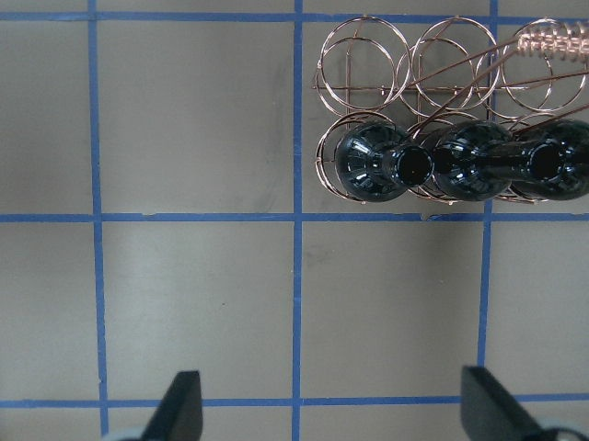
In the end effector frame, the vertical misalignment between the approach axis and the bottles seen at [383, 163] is 8.2 cm up.
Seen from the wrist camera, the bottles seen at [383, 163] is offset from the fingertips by 5.1 cm right.
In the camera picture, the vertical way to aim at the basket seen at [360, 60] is up.
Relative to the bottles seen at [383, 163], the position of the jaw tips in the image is lower.
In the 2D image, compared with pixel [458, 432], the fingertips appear higher.
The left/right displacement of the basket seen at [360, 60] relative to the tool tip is 6.4 cm right.
